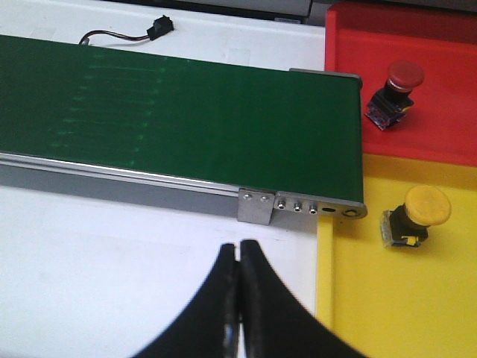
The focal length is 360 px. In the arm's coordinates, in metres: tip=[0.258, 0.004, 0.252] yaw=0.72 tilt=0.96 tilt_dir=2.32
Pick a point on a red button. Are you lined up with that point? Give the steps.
Red button: pixel (406, 74)
Where the gripper would land if lowered straight down: below the picture
Offset right in the picture: about 0.170 m
Offset up in the picture: about 0.256 m
Picture right, in the arm's axes = (cos(yaw), sin(yaw)) = (cos(0.72), sin(0.72)) = (0.752, 0.659)
Picture up, in the arm's axes = (-sin(yaw), cos(yaw)) = (-0.659, 0.752)
Move = offset right * picture right + offset up * picture up = 0.170 * (0.752, 0.659) + 0.256 * (-0.659, 0.752) = (-0.041, 0.305) m
Goal = tip + move = (0.258, 0.004) + (-0.041, 0.305) = (0.217, 0.309) m
Length of the move = sqrt((-0.041)^2 + 0.305^2) = 0.308 m
Lined up (within 0.02 m)? 0.308 >= 0.02, so no
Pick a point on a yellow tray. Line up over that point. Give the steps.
Yellow tray: pixel (396, 302)
Where the gripper would land if lowered straight down: below the picture
Offset right in the picture: about 0.131 m
Offset up in the picture: about 0.049 m
Picture right, in the arm's axes = (cos(yaw), sin(yaw)) = (cos(0.72), sin(0.72)) = (0.752, 0.659)
Picture up, in the arm's axes = (-sin(yaw), cos(yaw)) = (-0.659, 0.752)
Move = offset right * picture right + offset up * picture up = 0.131 * (0.752, 0.659) + 0.049 * (-0.659, 0.752) = (0.066, 0.123) m
Goal = tip + move = (0.258, 0.004) + (0.066, 0.123) = (0.324, 0.127) m
Length of the move = sqrt(0.066^2 + 0.123^2) = 0.140 m
Lined up already (within 0.02 m)? 0.140 >= 0.02, so no
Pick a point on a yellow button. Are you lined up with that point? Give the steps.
Yellow button: pixel (428, 205)
Where the gripper would land if lowered straight down: below the picture
Offset right in the picture: about 0.151 m
Offset up in the picture: about 0.108 m
Picture right, in the arm's axes = (cos(yaw), sin(yaw)) = (cos(0.72), sin(0.72)) = (0.752, 0.659)
Picture up, in the arm's axes = (-sin(yaw), cos(yaw)) = (-0.659, 0.752)
Move = offset right * picture right + offset up * picture up = 0.151 * (0.752, 0.659) + 0.108 * (-0.659, 0.752) = (0.042, 0.181) m
Goal = tip + move = (0.258, 0.004) + (0.042, 0.181) = (0.300, 0.185) m
Length of the move = sqrt(0.042^2 + 0.181^2) = 0.186 m
Lined up (within 0.02 m)? 0.186 >= 0.02, so no
